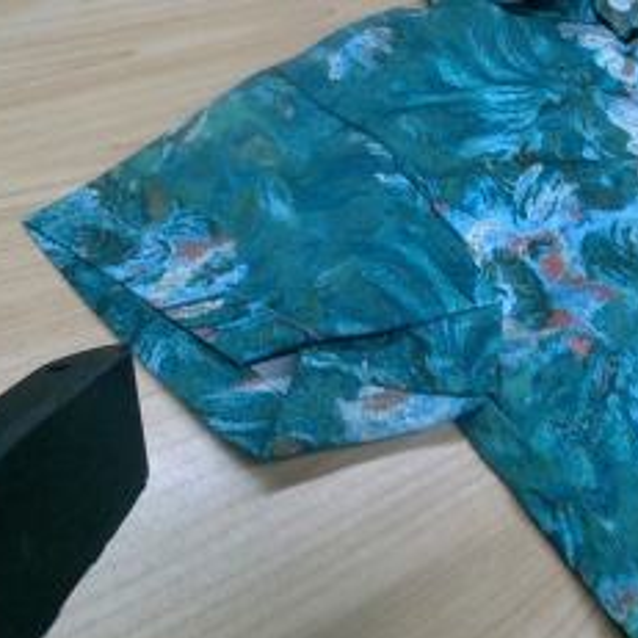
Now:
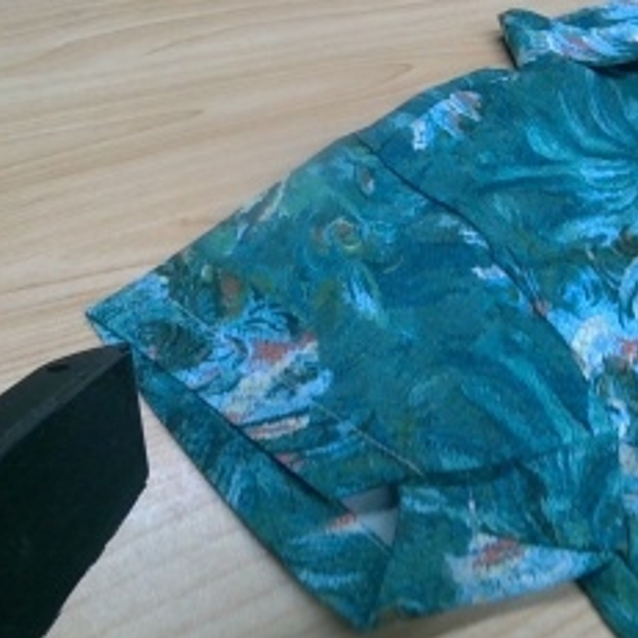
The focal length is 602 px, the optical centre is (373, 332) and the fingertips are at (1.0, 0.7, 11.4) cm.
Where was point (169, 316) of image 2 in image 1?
[99, 222]
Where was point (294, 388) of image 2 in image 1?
[212, 278]
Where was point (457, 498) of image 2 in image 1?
[351, 358]
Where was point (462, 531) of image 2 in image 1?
[353, 382]
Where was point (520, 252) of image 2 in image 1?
[424, 164]
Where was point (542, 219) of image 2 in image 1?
[445, 136]
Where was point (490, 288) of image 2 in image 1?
[390, 190]
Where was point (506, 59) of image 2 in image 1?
[425, 3]
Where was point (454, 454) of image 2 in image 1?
[349, 322]
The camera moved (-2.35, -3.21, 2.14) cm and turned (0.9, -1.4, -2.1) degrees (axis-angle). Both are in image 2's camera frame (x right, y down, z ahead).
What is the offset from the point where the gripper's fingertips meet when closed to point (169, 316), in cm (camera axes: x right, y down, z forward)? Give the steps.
Same point in image 1: (99, 222)
Lens distortion: small
Without the rotation = (99, 222) rotated by (-0.9, 1.4, 2.1) degrees = (121, 223)
Shift in y = 223 - 316 = -93 px
Pixels from centre = 223 - 332 = -109 px
Depth = (focal length · move down - pixels from centre · move ahead) / shift = (602 · (-3.21) - (-109) · 2.14) / (-93) = (-1932.42 - (-233.26)) / (-93) = -1699.16 / (-93) = 18.3 cm
Right of the camera = (x - centre x) · depth / focal length = (169 - 373) · 18.3 / 602 = -6.2 cm
Down from the camera = (y - centre y) · depth / focal length = (316 - 332) · 18.3 / 602 = -0.5 cm
Offset = (right, down, depth) - fingertips = (-6.2, -0.5, 18.3) - (1.0, 0.7, 11.4) = (-7.2, -1.2, 6.9) cm
Would closing now pinch that exact spot? no
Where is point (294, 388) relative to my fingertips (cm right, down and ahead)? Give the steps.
Same point in image 1: (212, 278)
Lens distortion: small
Without the rotation = (212, 278) rotated by (-0.9, 1.4, 2.1) degrees = (230, 282)
Shift in y = 282 - 388 = -106 px
Pixels from centre = 282 - 332 = -50 px
Depth = (focal length · move down - pixels from centre · move ahead) / shift = (602 · (-3.21) - (-50) · 2.14) / (-106) = (-1932.42 - (-107)) / (-106) = -1825.42 / (-106) = 17.2 cm
Right of the camera = (x - centre x) · depth / focal length = (294 - 373) · 17.2 / 602 = -2.3 cm
Down from the camera = (y - centre y) · depth / focal length = (388 - 332) · 17.2 / 602 = 1.6 cm
Offset = (right, down, depth) - fingertips = (-2.3, 1.6, 17.2) - (1.0, 0.7, 11.4) = (-3.3, 0.9, 5.8) cm
Would closing now pinch that exact spot? no
